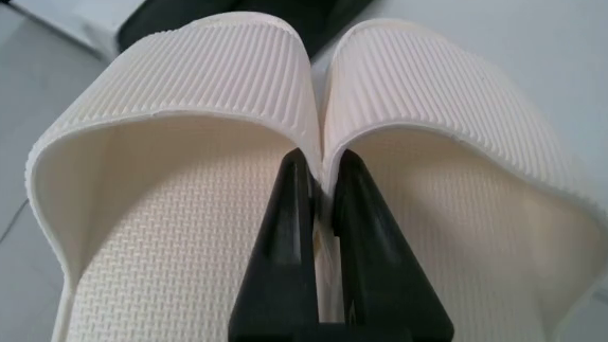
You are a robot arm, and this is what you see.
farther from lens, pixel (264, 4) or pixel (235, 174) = Pixel (264, 4)
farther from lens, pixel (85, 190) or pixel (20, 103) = Pixel (20, 103)
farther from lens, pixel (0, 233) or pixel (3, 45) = Pixel (3, 45)
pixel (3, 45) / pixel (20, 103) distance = 0.41 metres
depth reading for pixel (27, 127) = 1.36 metres
